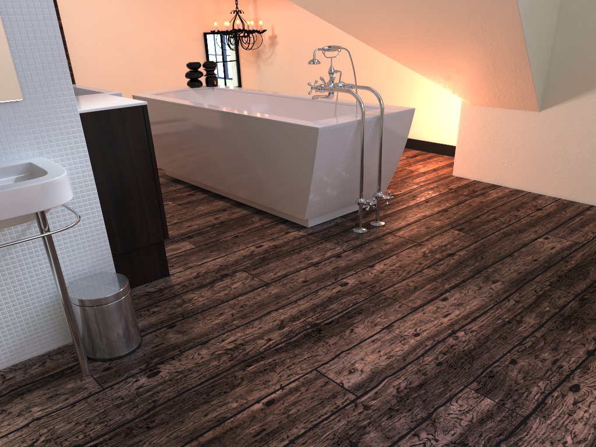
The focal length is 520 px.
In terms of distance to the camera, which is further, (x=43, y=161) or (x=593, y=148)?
(x=593, y=148)

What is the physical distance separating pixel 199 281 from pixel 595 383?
1.70 metres

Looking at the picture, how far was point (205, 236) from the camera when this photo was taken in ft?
10.00

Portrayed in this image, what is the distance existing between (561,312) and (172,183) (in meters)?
2.94

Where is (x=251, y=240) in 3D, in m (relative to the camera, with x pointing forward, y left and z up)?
(2.97, 0.27, 0.02)

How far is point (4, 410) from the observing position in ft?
5.66

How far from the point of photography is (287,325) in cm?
214

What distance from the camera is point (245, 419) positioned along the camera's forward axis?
166 centimetres

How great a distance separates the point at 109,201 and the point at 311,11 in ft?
8.31

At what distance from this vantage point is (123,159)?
222 centimetres

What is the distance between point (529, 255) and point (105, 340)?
6.88 ft

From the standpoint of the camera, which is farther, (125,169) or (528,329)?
(125,169)

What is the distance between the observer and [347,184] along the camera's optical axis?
304cm

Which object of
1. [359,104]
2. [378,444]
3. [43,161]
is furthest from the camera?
[359,104]

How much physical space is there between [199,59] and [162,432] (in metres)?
5.04

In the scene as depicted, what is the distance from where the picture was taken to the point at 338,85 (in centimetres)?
298

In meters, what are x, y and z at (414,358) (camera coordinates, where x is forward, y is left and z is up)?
(1.92, -0.43, -0.42)

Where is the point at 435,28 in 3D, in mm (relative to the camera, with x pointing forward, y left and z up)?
(3354, -891, 1404)

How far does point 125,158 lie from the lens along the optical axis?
2.22m

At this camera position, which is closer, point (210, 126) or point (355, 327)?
point (355, 327)

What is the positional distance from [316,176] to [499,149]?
1668 mm

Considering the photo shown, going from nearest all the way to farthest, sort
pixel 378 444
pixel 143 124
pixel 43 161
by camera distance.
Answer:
pixel 378 444 < pixel 43 161 < pixel 143 124

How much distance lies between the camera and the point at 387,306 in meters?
2.26
